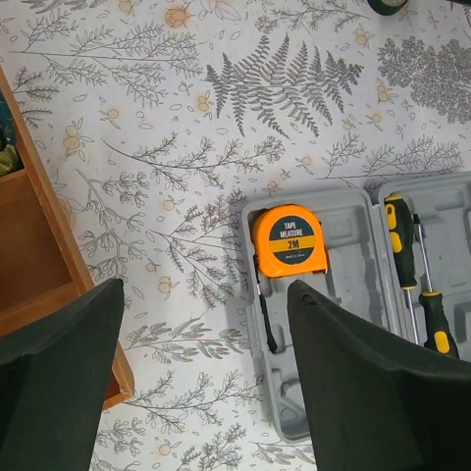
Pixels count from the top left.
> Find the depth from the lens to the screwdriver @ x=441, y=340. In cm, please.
33.7 centimetres
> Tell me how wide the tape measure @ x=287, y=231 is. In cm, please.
5.9 centimetres
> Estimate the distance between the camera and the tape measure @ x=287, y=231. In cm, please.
31.4 centimetres
